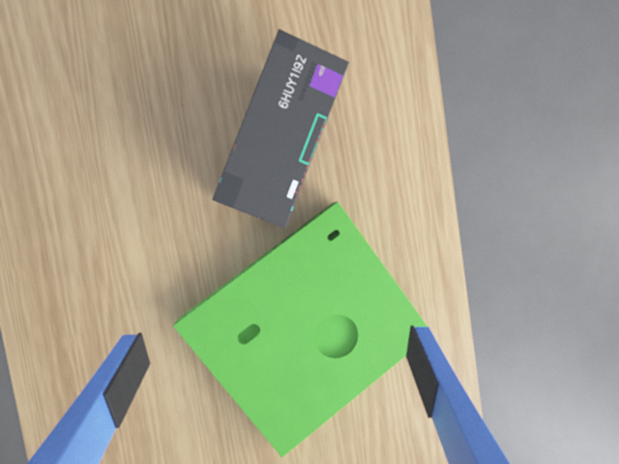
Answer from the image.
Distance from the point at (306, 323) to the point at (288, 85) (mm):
189 mm
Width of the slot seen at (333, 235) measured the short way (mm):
6 mm
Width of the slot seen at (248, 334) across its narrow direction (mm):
11 mm
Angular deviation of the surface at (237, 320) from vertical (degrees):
90°
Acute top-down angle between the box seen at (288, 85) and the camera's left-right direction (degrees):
69°
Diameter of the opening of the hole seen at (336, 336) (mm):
39 mm
